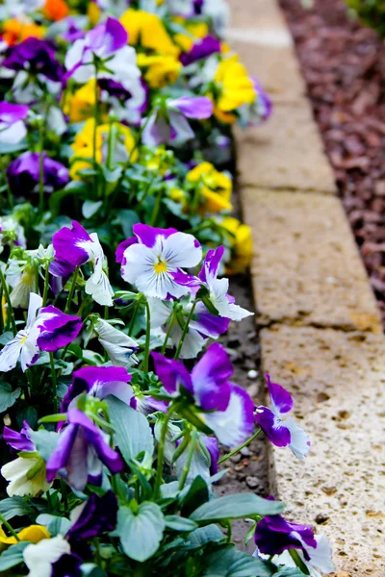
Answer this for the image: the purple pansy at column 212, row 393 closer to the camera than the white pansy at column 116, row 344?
Yes.
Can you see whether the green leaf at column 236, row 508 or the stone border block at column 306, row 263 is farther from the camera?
stone border block
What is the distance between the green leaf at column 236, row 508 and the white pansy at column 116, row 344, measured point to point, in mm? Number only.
141
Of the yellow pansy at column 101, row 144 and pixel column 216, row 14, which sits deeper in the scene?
pixel column 216, row 14
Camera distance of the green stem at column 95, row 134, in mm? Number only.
993
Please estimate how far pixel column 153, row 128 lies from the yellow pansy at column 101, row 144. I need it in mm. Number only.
83
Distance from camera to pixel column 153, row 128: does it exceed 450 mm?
Yes.
